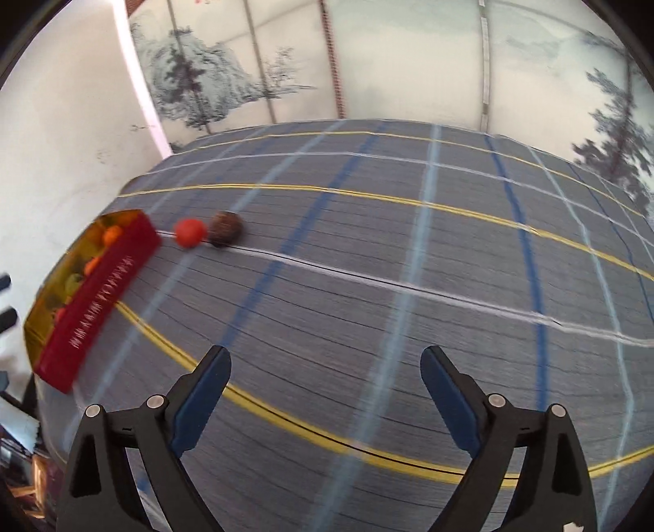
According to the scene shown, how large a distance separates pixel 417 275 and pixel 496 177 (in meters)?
0.220

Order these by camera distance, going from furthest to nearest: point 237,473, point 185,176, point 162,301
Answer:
point 185,176 > point 162,301 > point 237,473

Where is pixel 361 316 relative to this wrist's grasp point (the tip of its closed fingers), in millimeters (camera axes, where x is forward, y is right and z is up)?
(30, 22, 12)

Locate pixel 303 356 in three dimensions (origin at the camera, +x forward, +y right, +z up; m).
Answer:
(0.146, -0.013, -0.047)

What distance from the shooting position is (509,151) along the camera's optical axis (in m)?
0.315

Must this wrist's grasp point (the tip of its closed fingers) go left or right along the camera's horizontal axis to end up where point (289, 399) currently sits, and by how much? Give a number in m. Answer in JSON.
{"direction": "left", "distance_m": 0.022}

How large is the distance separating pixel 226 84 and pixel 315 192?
126.1 centimetres

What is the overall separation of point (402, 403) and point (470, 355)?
0.051 m

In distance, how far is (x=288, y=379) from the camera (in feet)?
0.452

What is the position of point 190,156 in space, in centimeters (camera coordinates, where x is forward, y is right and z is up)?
(52.3, -34.7, 31.0)

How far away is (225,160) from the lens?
41.9cm

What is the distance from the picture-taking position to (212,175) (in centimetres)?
37.6

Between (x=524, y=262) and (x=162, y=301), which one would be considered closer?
(x=524, y=262)

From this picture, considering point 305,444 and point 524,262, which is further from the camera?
point 524,262

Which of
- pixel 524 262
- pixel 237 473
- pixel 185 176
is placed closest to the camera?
pixel 237 473

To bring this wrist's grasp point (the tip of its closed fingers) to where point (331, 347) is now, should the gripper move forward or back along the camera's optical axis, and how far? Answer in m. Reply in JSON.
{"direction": "forward", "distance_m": 0.019}

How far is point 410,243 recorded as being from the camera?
0.641ft

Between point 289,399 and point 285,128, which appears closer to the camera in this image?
point 289,399

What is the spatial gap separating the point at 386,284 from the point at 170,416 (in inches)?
5.96

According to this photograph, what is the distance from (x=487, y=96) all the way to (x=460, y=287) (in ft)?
2.499

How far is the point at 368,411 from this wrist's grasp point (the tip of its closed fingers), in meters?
0.042

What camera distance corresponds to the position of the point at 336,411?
122 millimetres

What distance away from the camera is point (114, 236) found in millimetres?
272

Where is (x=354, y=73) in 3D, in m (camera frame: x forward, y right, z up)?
(0.625, 0.095, 0.674)

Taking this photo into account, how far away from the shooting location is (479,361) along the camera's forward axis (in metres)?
0.123

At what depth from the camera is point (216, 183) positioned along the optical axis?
1.137 feet

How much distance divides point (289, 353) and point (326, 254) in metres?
0.087
